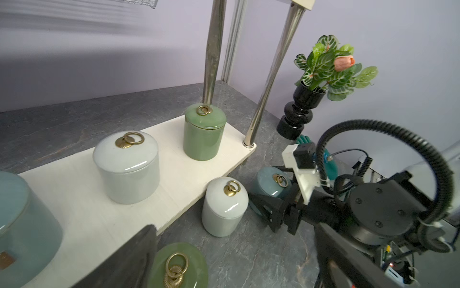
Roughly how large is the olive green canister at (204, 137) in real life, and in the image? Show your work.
Real size ≈ 10.7 cm
Edge pixels: (203, 160), (206, 104)
Size in pixels = √((206 − 203)² + (160 − 104)²) = 56 px
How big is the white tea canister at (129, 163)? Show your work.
Real size ≈ 9.8 cm
Edge pixels: (118, 132), (143, 199)
Size in pixels = √((143 − 118)² + (199 − 132)²) = 72 px
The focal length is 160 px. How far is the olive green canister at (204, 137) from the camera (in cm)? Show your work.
Distance from the camera = focal length × real size ÷ size in pixels = 160 × 10.7 ÷ 56 = 30.6 cm
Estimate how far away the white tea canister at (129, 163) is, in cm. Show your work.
Distance from the camera = focal length × real size ÷ size in pixels = 160 × 9.8 ÷ 72 = 21.8 cm
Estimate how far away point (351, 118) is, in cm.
58.1
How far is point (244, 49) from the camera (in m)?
0.76
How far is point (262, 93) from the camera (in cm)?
33.3
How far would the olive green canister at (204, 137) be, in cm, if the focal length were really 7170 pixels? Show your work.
Distance from the camera = focal length × real size ÷ size in pixels = 7170 × 10.7 ÷ 56 = 1370.0 cm
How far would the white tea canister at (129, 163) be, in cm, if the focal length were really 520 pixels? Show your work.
Distance from the camera = focal length × real size ÷ size in pixels = 520 × 9.8 ÷ 72 = 70.8 cm
